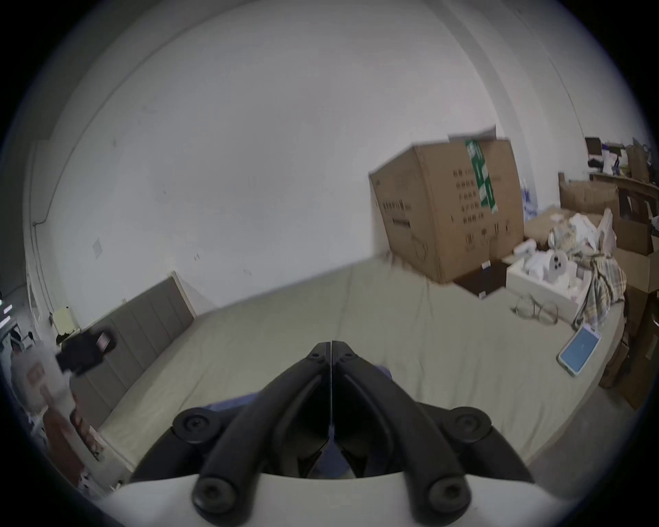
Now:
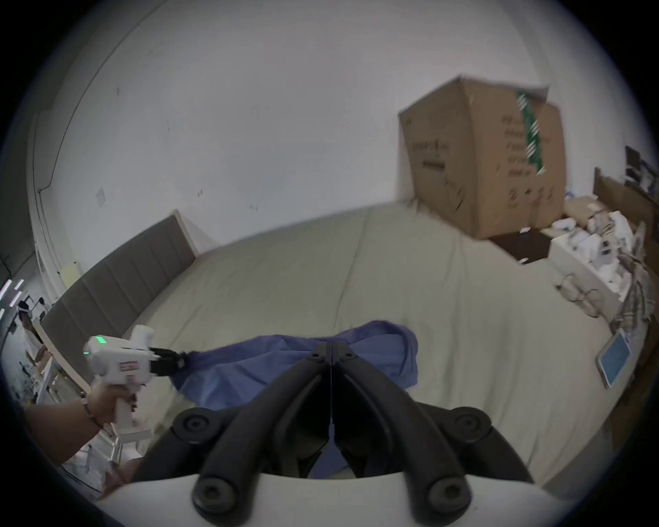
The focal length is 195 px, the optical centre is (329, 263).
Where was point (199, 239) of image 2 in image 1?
[197, 302]
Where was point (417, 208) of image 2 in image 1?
[392, 261]
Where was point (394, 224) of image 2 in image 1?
[373, 279]
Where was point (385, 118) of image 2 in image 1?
[359, 179]
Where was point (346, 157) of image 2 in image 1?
[326, 222]
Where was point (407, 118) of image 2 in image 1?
[376, 179]
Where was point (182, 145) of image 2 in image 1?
[178, 211]
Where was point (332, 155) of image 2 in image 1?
[313, 221]
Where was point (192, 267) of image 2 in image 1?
[192, 327]
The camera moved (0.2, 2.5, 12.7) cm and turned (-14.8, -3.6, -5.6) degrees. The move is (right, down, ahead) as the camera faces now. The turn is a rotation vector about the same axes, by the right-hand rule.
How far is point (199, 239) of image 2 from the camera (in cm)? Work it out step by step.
Same point in image 1: (197, 302)
Lens distortion: too large to triangulate
Depth by eye ~ 119.0 cm
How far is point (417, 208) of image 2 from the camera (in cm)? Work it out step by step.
Same point in image 1: (392, 261)
Lens distortion: too large to triangulate
Depth by eye ~ 83.0 cm
